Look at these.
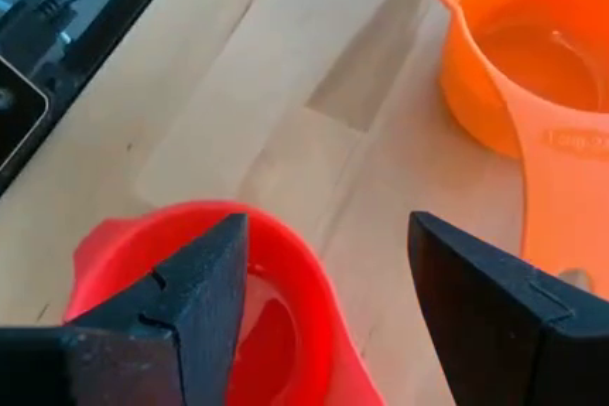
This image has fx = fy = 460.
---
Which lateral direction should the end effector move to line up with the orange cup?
right
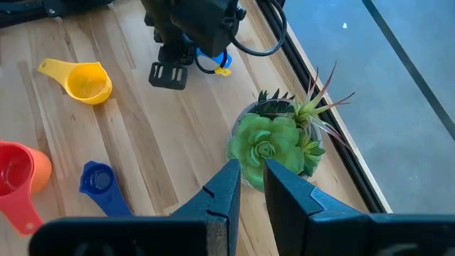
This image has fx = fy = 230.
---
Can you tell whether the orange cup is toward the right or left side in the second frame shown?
left
